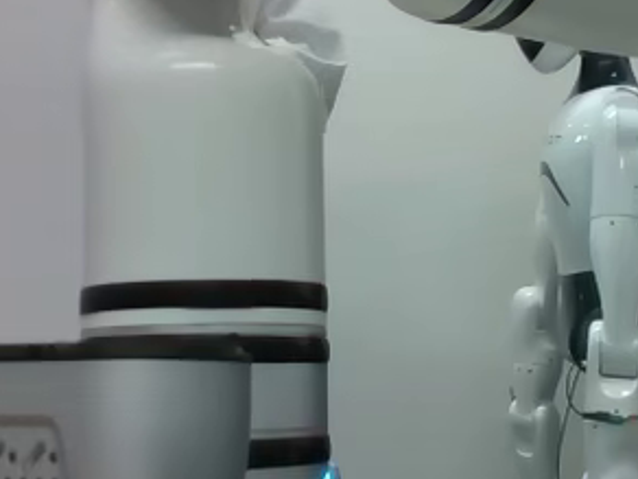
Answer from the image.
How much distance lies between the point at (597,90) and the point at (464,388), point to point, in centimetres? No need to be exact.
101 centimetres.
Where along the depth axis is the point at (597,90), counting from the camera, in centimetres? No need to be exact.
203 centimetres.
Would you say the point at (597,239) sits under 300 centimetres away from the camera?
Yes.
